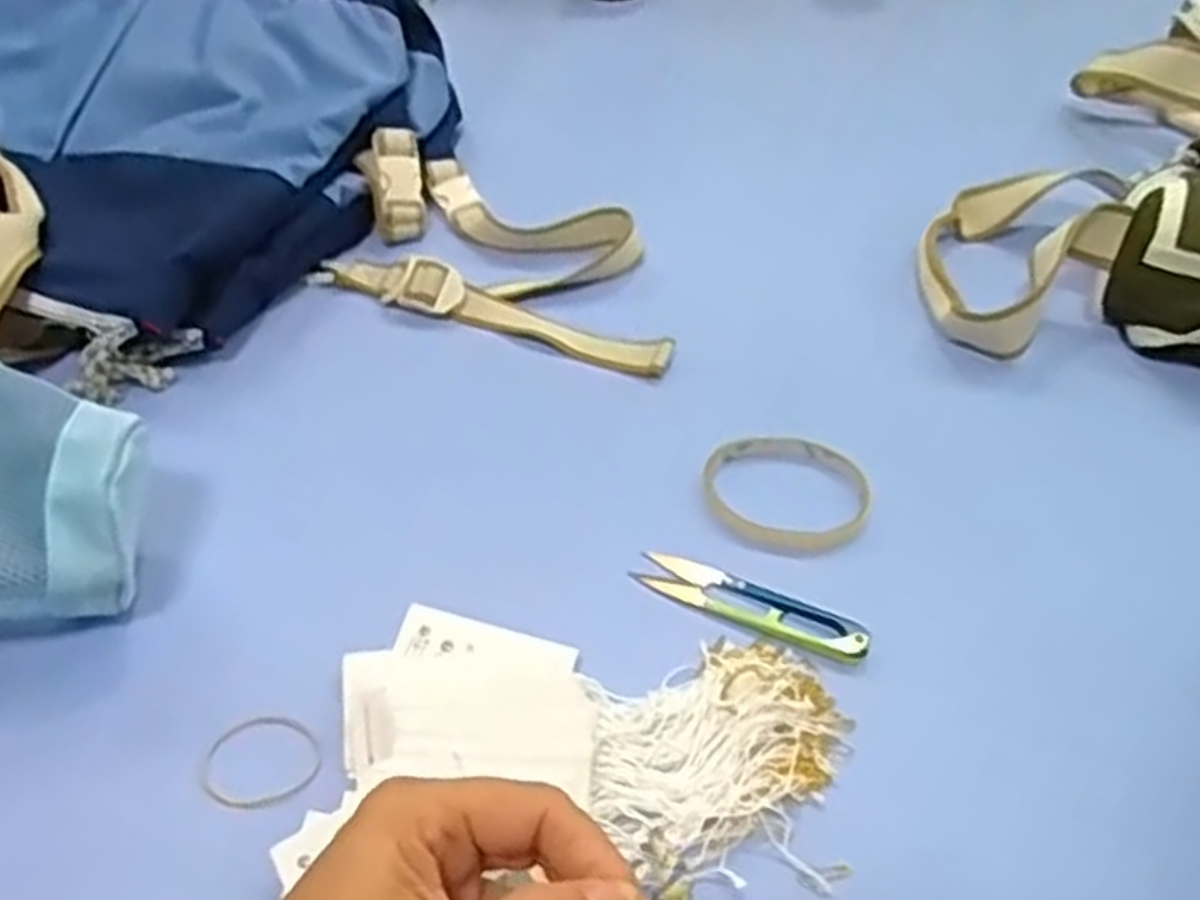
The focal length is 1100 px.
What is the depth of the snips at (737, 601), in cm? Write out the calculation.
Edges: (641, 555), (870, 642)
Actual span ≈ 11.9 cm
Apparent span = √((870 - 641)² + (642 - 555)²) = 245 px
Depth = focal length × actual span / apparent span = 1100 × 11.9 / 245 = 53.4 cm
